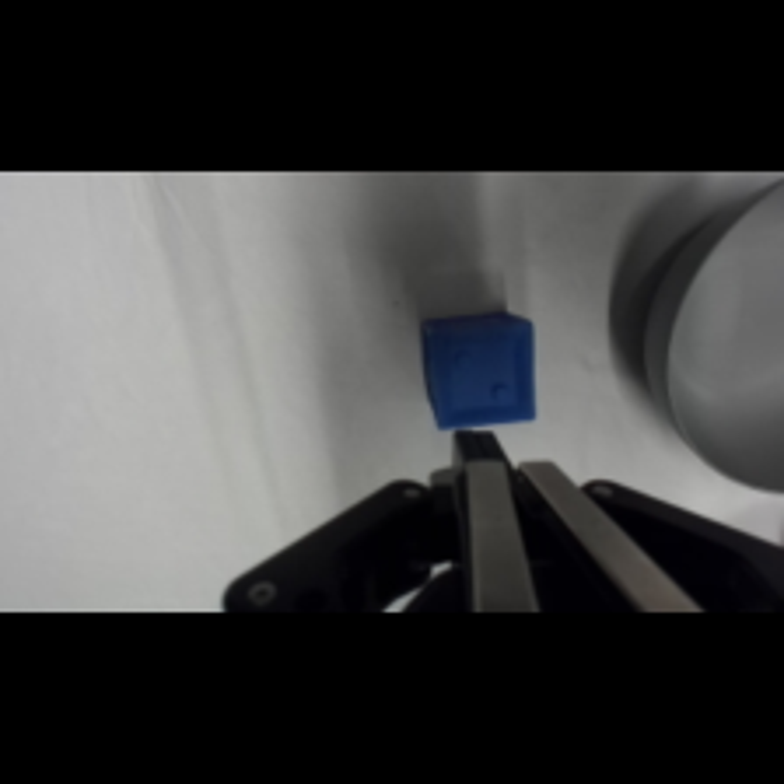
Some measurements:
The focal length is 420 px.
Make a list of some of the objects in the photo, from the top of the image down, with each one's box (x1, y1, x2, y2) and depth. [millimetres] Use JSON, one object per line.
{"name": "gray bowl", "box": [648, 186, 784, 494], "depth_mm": 276}
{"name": "blue cube", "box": [424, 315, 536, 430], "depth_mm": 237}

